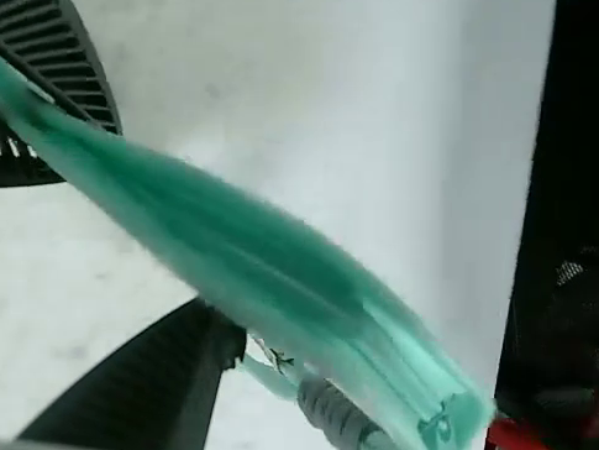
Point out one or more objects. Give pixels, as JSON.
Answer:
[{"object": "pouch", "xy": [240, 262]}]

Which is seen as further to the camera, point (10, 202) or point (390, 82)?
point (390, 82)

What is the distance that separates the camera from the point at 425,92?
1.290ft

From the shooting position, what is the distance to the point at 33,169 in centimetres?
16.4

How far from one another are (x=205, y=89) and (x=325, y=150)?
91 millimetres

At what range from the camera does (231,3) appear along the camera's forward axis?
1.001ft

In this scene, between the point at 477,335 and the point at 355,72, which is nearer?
the point at 355,72

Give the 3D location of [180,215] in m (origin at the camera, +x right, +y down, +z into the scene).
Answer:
(-0.025, -0.002, 0.118)

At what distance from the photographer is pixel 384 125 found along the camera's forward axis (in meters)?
0.381

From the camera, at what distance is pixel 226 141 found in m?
0.322

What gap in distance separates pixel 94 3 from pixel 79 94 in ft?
0.504

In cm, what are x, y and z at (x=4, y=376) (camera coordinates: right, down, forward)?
(-15.2, 7.8, 28.6)

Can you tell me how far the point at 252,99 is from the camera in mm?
325

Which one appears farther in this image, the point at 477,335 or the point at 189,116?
the point at 477,335

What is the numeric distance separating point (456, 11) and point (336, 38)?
10.4cm

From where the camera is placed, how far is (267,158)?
0.339 metres

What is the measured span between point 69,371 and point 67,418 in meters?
0.245

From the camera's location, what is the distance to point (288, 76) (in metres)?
0.334
